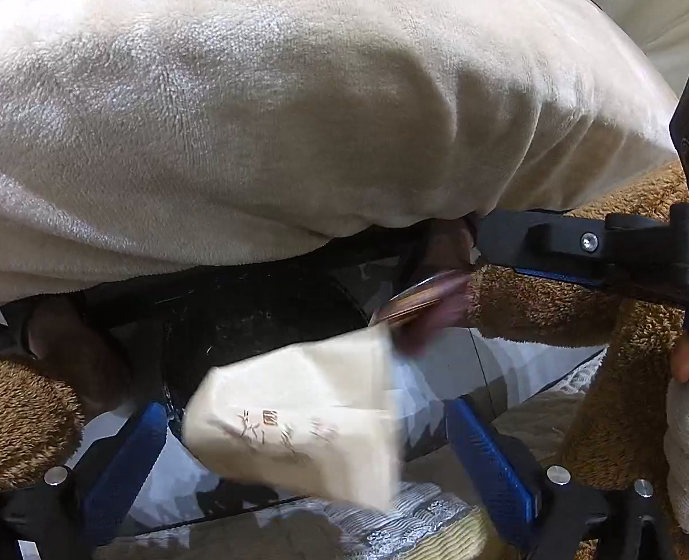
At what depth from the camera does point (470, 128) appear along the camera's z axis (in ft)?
0.54

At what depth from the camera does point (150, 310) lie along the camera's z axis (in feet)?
1.41

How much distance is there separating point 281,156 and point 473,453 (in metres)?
0.13

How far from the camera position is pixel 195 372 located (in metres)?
0.41

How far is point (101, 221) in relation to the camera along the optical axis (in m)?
0.12

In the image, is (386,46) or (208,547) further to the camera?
(208,547)

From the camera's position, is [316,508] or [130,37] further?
[316,508]

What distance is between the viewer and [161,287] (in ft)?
1.40

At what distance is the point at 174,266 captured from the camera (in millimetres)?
182

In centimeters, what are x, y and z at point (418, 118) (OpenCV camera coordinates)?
(3.4, -7.3, 14.5)

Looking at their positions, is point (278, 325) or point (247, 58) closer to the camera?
point (247, 58)

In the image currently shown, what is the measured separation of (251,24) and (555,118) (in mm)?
189

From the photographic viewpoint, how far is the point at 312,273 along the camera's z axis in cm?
43.8

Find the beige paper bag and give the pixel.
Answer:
[300, 426]

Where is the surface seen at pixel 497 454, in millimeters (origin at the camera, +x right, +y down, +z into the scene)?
(41, 44, 77)

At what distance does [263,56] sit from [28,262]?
0.13 metres

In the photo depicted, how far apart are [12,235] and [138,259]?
72 millimetres

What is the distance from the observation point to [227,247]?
0.605 ft
